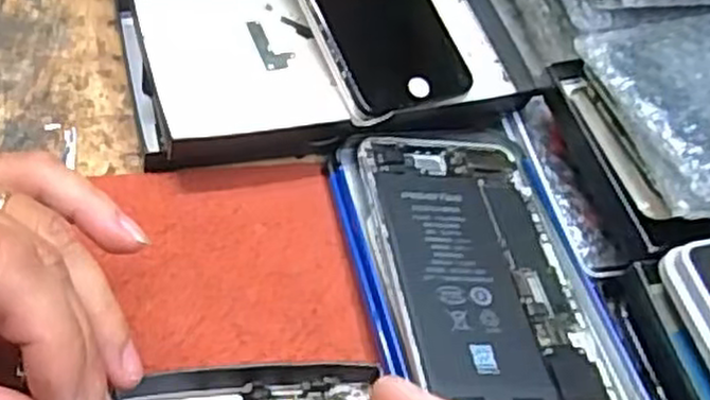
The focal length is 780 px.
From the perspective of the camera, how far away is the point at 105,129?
1.146 feet

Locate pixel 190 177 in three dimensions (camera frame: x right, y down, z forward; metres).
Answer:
(-0.075, -0.010, 0.343)

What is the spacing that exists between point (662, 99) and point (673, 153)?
24 millimetres

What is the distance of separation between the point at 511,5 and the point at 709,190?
0.156 meters

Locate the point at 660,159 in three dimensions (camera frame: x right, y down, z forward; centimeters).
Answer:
(11.2, -1.6, 31.9)

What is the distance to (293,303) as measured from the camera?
32.4 cm

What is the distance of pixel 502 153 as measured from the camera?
0.381 metres

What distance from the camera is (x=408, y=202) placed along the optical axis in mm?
347

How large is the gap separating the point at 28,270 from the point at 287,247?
163mm

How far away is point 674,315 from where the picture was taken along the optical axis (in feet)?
1.094

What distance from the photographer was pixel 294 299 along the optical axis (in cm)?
32.4

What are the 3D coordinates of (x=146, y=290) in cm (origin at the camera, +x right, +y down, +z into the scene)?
(-8.5, 3.7, 30.7)

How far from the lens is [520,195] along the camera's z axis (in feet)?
1.207

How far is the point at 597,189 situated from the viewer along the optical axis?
0.370 metres

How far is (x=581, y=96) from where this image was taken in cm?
36.8
